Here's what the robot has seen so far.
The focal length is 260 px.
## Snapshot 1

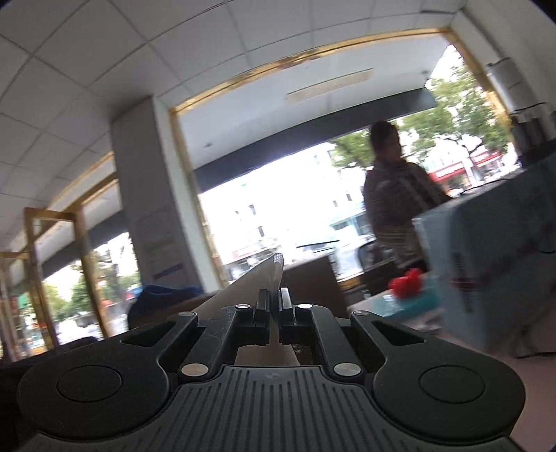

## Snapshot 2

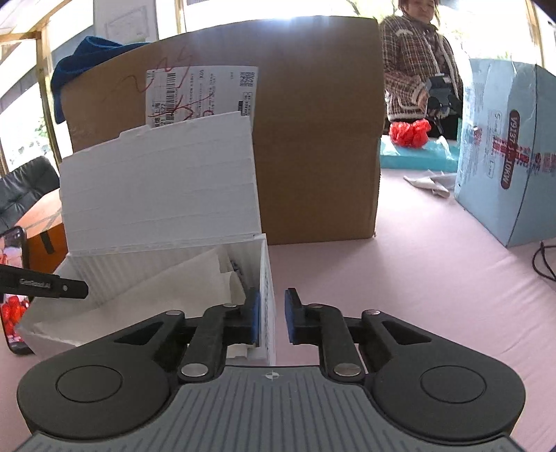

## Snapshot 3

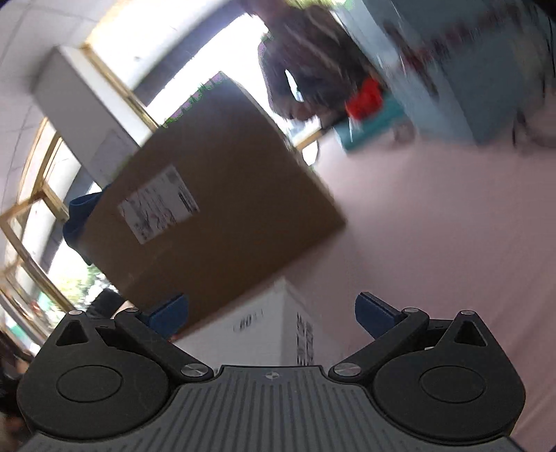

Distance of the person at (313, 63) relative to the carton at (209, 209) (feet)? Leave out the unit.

3

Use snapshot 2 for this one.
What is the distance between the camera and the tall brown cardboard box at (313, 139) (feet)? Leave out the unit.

1

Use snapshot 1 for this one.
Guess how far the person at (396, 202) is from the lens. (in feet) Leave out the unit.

4

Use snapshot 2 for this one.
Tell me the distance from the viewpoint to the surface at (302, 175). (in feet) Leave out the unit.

1

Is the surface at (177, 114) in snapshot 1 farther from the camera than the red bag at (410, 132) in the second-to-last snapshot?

yes

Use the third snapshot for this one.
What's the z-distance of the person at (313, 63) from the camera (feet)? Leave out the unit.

3

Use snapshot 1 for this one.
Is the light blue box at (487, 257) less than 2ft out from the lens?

yes

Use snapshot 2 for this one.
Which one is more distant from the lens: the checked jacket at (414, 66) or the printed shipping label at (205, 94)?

checked jacket

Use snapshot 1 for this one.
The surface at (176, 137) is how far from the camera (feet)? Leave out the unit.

8

